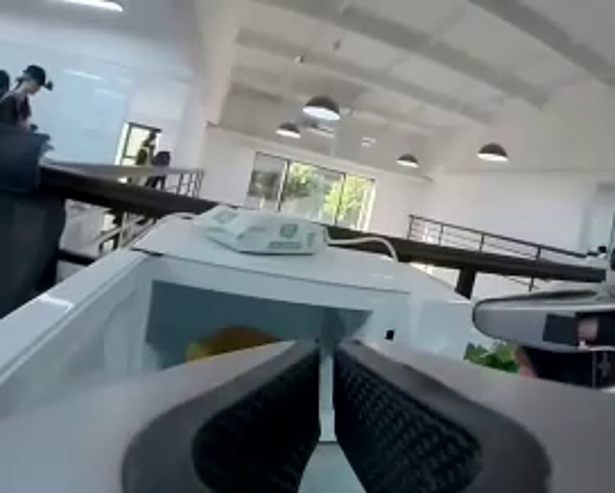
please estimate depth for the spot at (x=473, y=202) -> The camera sees the spot at (x=473, y=202) at a depth of 5.85 m.
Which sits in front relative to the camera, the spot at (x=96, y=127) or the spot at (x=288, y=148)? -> Between the spot at (x=288, y=148) and the spot at (x=96, y=127), the nearer to the camera turns out to be the spot at (x=96, y=127).
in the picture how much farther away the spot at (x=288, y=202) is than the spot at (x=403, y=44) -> Taking the spot at (x=403, y=44) as the reference, the spot at (x=288, y=202) is farther away by 1.72 m.
